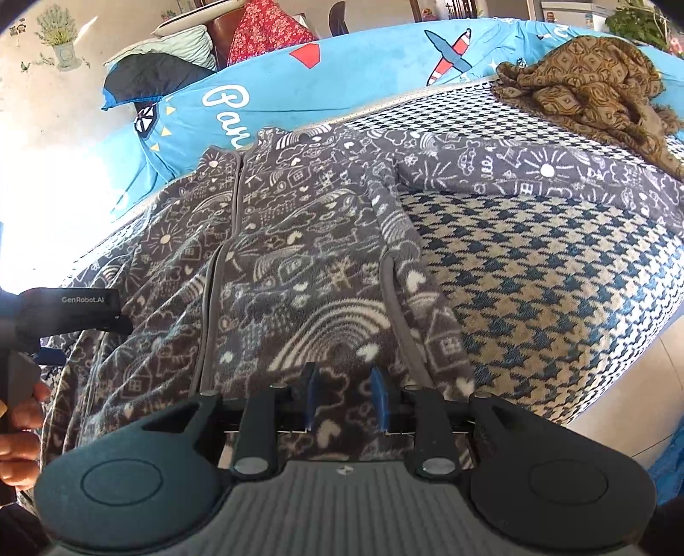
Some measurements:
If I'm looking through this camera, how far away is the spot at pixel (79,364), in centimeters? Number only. 23.2
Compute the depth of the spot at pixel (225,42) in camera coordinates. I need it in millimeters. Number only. 973
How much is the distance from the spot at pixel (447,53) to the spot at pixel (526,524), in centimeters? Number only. 75.6
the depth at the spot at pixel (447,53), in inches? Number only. 20.0
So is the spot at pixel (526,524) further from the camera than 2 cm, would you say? yep
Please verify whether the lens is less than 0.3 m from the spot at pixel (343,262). yep
